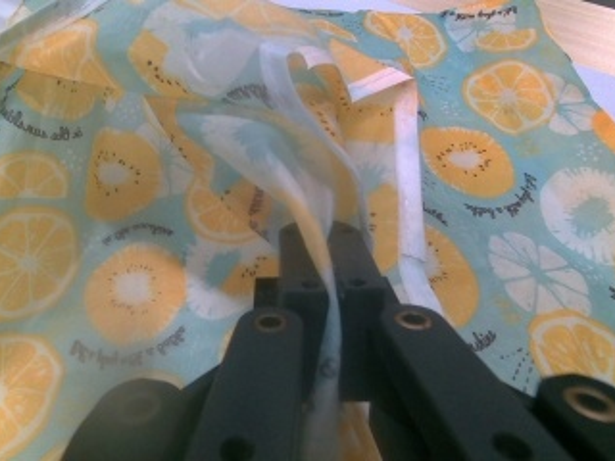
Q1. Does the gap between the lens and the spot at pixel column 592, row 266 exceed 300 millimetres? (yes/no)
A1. no

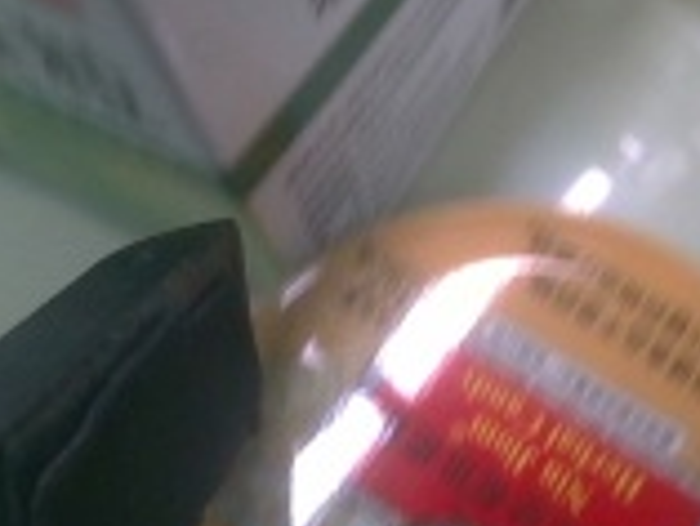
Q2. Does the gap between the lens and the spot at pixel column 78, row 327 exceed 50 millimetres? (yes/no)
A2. yes

